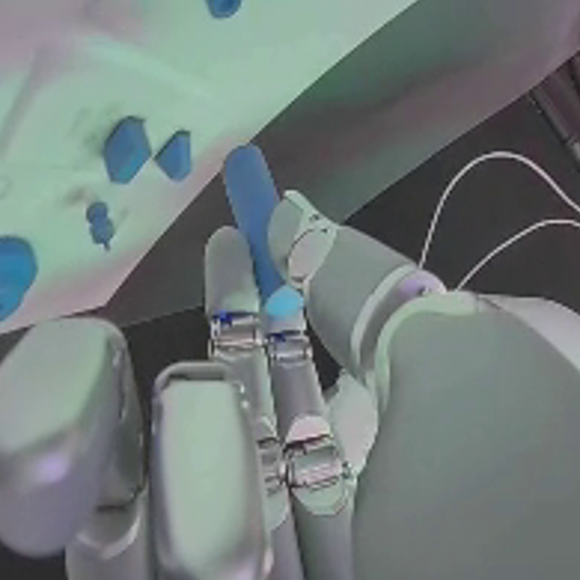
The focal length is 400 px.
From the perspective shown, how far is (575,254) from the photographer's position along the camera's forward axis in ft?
1.95

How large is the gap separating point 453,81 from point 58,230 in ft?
1.24

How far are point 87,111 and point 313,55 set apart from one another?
0.13m

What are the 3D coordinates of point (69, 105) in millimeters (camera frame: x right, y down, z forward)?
(-99, -67, 165)

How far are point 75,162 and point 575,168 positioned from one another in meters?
0.69

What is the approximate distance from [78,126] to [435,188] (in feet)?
1.94

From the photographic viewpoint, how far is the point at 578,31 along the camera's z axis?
1.332 ft

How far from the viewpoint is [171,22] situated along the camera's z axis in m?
0.16

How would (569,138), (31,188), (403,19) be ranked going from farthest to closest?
(569,138) → (403,19) → (31,188)

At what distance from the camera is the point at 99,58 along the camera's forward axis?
0.15m

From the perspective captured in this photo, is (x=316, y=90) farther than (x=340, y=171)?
No

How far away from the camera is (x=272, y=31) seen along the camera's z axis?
0.20 meters

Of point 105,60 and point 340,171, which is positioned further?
point 340,171

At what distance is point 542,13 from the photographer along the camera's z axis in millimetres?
321

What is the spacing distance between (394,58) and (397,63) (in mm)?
13

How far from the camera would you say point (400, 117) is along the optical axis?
42.0cm

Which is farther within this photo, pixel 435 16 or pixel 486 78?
pixel 486 78

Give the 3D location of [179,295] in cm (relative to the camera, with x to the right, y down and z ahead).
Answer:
(-14.6, 0.4, 53.0)

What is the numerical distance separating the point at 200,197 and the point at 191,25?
171mm

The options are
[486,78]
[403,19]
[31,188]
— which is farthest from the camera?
[486,78]

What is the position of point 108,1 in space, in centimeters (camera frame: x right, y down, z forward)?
(-7.0, -8.7, 13.4)

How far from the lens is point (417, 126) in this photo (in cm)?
47.5

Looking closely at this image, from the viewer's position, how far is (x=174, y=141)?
0.22m
